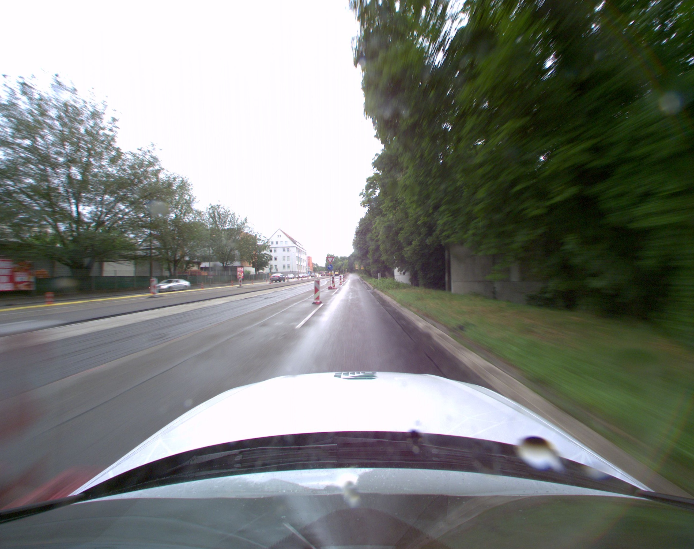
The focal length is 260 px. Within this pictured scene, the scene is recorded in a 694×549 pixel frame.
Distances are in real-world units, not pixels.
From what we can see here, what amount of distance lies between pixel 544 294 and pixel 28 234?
31.9 m

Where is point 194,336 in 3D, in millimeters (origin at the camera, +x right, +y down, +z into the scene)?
(-3996, 1577, 6603)

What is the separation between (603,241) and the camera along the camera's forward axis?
6.87 meters

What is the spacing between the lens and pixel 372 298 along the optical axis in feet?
51.2

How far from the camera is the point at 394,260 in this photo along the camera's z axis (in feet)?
85.6

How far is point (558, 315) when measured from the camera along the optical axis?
7166 mm

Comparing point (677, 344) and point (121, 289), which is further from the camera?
point (121, 289)

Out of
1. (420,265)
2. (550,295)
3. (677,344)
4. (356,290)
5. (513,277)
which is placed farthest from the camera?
(356,290)

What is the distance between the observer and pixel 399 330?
22.9ft

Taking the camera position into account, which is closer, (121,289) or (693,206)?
(693,206)

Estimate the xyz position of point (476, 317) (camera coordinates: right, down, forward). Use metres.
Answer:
(3.26, 1.16, 6.82)

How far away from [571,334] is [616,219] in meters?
2.47

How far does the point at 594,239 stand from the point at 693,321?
4.24m

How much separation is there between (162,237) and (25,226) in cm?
903

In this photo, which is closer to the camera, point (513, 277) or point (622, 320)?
point (622, 320)

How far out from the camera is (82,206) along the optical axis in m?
25.3

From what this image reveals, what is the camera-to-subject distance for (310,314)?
9.83m

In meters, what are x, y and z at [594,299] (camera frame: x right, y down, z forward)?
(7.05, 0.77, 7.55)

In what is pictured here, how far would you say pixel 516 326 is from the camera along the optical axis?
6098 millimetres

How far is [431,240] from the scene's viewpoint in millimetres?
14890

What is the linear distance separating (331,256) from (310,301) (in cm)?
1306

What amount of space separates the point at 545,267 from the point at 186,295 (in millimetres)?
20398

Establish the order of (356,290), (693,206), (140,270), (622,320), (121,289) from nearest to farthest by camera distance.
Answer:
(693,206)
(622,320)
(356,290)
(121,289)
(140,270)
